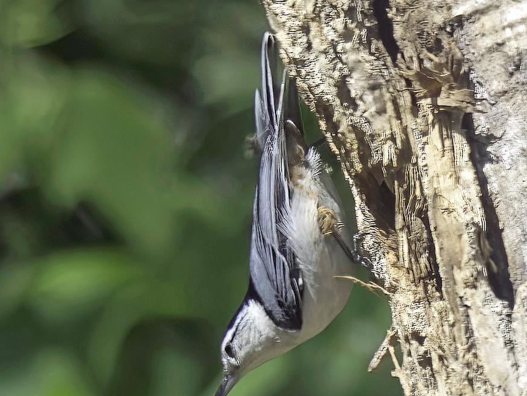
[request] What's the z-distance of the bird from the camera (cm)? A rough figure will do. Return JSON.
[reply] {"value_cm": 33}
